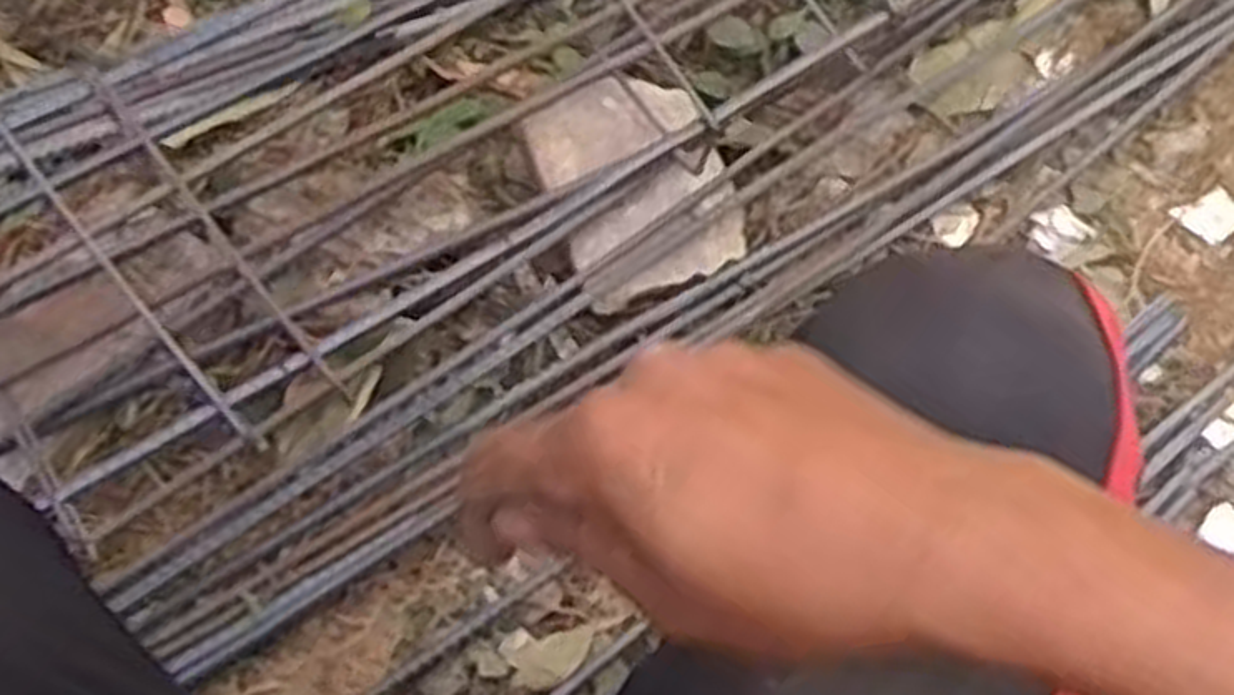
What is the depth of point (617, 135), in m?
0.935
